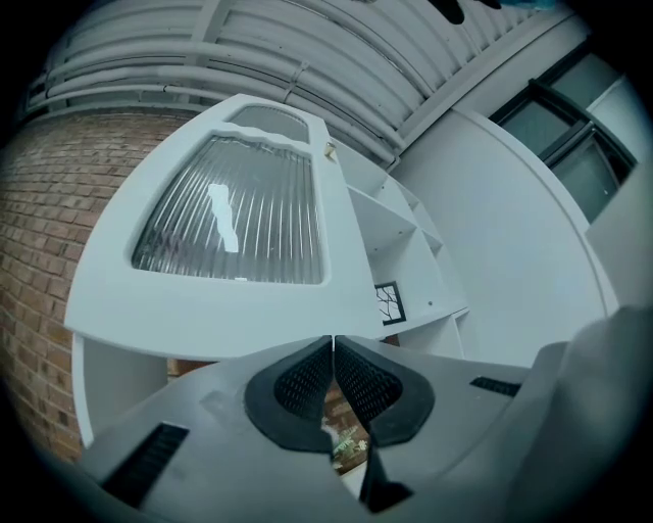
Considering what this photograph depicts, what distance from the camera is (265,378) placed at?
0.054m

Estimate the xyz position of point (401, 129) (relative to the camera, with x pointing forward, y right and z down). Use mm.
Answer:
(1183, 722, -1323)

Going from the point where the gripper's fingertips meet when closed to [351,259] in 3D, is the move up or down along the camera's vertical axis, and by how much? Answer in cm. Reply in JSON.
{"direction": "up", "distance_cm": 5.4}

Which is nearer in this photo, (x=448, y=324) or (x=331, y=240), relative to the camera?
(x=331, y=240)

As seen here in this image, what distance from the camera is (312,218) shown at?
6.77 inches

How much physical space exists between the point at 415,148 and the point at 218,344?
1861mm

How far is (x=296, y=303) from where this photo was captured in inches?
4.82

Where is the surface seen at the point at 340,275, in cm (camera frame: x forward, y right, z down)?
(14.4, 1.0, 1.4)

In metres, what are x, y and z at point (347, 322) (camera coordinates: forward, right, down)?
(0.130, 0.016, 0.054)

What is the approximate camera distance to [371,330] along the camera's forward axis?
0.134m

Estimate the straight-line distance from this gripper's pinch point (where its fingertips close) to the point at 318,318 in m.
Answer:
0.023

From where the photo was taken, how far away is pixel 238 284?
112 mm

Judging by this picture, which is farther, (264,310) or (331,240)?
(331,240)

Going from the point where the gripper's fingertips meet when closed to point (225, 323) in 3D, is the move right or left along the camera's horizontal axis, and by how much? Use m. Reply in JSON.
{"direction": "left", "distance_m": 0.087}

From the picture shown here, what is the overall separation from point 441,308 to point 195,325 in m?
0.560

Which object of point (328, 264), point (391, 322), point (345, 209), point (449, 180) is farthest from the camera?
point (449, 180)

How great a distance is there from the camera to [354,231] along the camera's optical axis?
7.09 inches

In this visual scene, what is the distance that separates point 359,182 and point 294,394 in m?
0.760

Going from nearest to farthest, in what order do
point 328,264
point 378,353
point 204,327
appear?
point 378,353
point 204,327
point 328,264

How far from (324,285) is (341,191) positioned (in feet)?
0.469

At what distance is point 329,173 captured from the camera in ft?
0.719

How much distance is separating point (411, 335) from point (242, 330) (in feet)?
1.860

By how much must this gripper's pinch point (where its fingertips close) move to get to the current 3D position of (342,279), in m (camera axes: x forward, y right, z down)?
(0.034, 0.004, -0.036)

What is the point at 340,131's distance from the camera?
945 millimetres

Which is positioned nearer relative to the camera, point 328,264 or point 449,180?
point 328,264

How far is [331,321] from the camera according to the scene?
126 mm

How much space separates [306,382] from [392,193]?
29.41 inches
